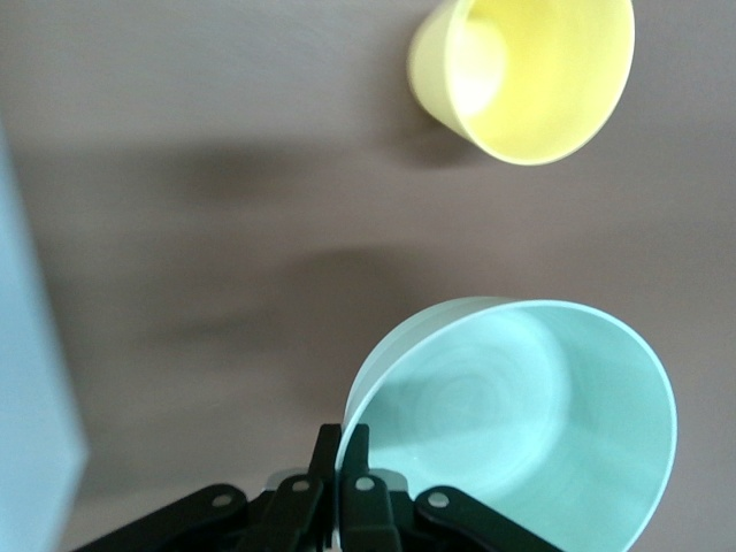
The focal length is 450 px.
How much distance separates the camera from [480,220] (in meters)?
0.28

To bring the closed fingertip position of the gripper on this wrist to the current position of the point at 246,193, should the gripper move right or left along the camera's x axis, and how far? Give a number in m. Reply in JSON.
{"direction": "left", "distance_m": 0.057}

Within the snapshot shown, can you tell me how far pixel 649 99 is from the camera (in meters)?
0.27

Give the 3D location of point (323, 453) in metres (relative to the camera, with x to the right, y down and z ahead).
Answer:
(-0.015, 0.054, 0.138)

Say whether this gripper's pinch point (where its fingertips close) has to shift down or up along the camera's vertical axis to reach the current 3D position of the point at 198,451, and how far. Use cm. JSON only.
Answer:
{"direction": "down", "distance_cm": 5.4}

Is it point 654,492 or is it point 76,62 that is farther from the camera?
point 76,62

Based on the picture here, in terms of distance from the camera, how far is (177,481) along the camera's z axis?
12.19 inches

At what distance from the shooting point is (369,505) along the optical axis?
0.11 m

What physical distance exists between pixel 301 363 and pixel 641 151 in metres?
0.26

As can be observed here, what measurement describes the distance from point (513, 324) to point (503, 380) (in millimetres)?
26

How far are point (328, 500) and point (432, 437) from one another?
0.268ft

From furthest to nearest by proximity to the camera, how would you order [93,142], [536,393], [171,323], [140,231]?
[171,323], [140,231], [93,142], [536,393]

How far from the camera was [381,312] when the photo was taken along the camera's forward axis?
0.29 metres

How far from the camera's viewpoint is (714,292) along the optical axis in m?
0.35

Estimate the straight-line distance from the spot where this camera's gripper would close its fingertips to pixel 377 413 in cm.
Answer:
2.6

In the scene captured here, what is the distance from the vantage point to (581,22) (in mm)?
182

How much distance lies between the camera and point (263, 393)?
0.29 m

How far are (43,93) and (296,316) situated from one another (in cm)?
16.7

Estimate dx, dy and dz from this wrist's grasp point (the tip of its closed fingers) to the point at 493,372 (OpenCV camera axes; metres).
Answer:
(0.063, -0.023, 0.027)

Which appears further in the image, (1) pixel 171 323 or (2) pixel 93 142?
(1) pixel 171 323

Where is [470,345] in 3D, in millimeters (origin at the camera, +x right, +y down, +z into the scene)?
(41, 27, 186)

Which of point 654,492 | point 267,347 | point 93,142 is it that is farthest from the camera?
point 267,347

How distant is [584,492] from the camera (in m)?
0.18

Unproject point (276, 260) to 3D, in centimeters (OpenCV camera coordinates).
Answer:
(-5.5, -1.2, 25.9)

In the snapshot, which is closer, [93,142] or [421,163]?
[93,142]

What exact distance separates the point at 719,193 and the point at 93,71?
15.33 inches

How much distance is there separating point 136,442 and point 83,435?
31 mm
